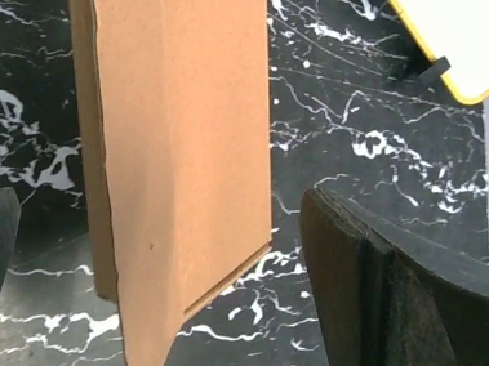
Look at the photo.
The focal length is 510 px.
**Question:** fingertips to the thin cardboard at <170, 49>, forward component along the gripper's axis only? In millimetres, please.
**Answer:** about 70 mm

